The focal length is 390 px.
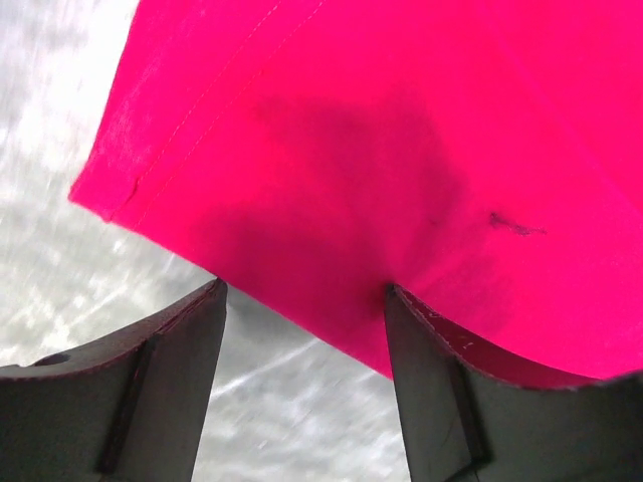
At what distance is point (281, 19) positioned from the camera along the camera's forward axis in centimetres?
10.7

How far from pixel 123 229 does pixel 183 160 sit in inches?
1.45

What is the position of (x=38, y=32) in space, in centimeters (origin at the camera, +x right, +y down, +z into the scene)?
(-7.9, -5.9, 10.9)

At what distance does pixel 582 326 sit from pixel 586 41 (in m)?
0.106

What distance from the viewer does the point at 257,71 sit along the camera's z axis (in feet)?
0.372

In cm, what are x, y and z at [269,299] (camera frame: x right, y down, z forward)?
(-2.0, 2.2, 15.4)

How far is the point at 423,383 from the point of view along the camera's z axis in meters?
0.094

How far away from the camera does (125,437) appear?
7.5 cm

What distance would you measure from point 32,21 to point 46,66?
0.011 m

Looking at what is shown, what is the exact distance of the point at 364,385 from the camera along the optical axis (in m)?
0.179

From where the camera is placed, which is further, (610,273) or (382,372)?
(382,372)

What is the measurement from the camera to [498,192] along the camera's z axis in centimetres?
13.1

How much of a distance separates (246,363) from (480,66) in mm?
143

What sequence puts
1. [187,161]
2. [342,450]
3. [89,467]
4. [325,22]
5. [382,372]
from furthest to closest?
[342,450] → [382,372] → [187,161] → [325,22] → [89,467]

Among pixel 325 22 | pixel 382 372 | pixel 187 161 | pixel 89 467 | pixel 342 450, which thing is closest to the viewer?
pixel 89 467

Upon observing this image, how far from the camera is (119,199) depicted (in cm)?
13.3

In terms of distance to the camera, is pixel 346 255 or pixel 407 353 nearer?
pixel 407 353

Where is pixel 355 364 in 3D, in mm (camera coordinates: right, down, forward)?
(15, 53, 172)

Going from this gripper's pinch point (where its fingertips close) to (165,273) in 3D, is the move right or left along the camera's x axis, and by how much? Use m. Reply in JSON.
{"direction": "left", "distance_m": 0.053}

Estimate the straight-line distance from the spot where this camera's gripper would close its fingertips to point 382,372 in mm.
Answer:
56

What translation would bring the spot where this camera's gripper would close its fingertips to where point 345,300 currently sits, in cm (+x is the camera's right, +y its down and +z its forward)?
(1.6, 0.5, 0.4)

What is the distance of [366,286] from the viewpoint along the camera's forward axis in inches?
5.91

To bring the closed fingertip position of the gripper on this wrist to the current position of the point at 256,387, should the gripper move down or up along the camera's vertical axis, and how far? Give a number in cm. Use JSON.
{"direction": "down", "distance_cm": 4.8}

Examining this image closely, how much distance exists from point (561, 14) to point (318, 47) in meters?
0.066

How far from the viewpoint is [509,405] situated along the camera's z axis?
0.169ft

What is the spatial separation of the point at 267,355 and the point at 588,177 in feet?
0.454

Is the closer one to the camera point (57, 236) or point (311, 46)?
point (311, 46)
